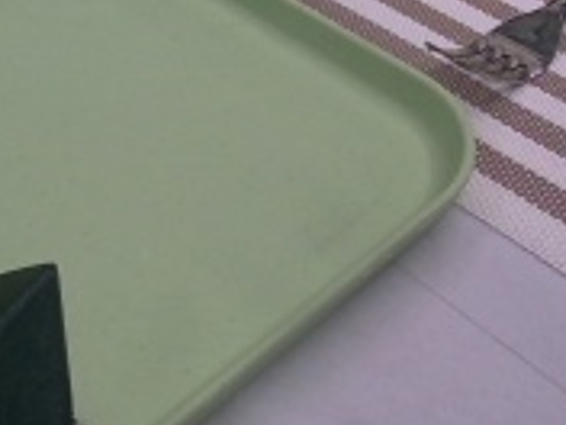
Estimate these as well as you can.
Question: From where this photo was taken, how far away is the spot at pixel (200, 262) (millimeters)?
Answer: 178 millimetres.

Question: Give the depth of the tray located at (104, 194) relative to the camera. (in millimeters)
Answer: 193 millimetres.

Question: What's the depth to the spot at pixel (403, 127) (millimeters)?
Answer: 209 millimetres.

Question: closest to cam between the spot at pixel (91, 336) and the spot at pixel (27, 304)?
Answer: The spot at pixel (27, 304).

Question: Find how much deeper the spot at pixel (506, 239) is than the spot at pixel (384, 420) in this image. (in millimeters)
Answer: 34 millimetres.

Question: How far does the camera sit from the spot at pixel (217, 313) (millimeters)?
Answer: 168 millimetres.

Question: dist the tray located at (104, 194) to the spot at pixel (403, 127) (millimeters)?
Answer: 89 millimetres.

